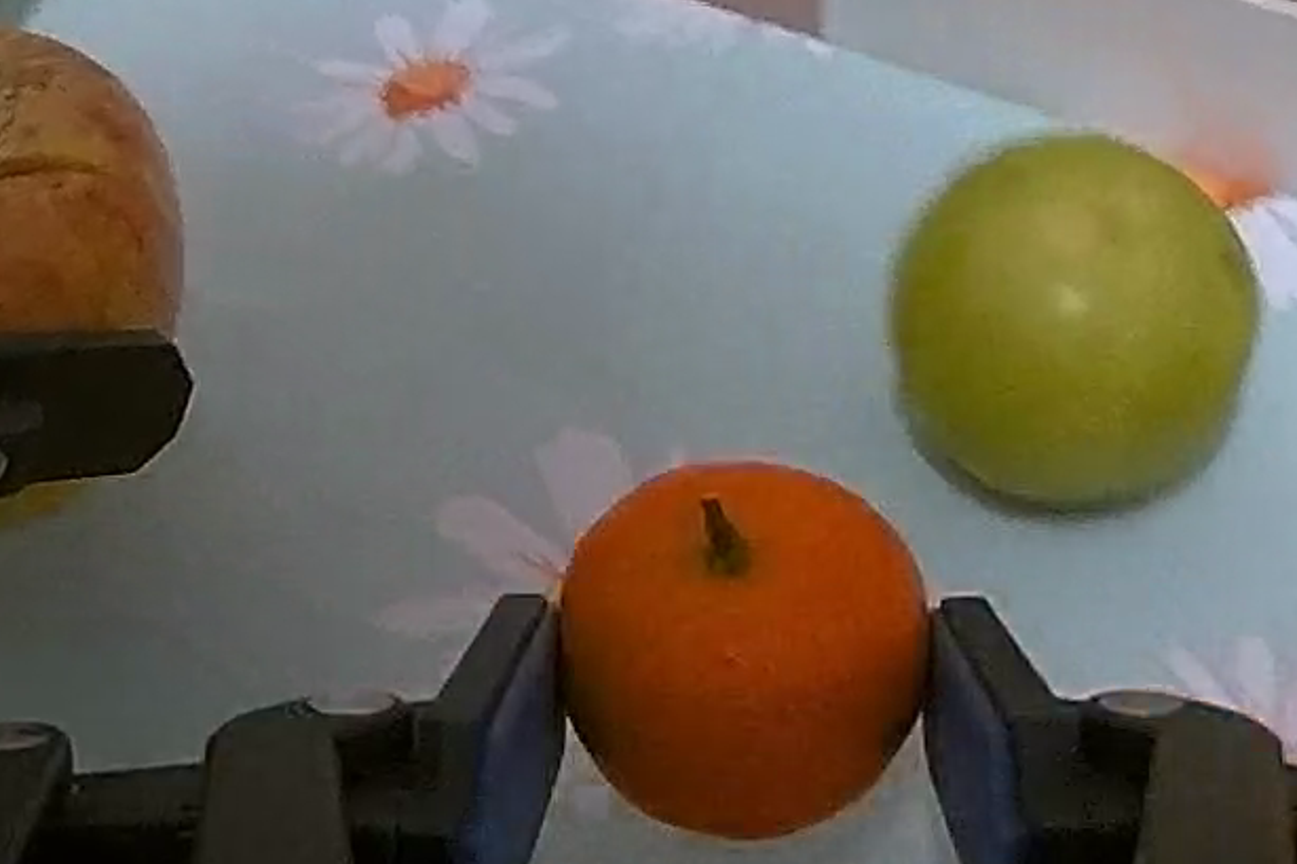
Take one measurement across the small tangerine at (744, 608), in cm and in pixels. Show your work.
Real span ≈ 3.4 cm
Opposite edges: (744, 461), (744, 841)
Apparent span = 841 - 461 = 380 px
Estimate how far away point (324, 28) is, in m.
0.324
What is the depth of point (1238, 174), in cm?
26.5
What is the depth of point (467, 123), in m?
0.295
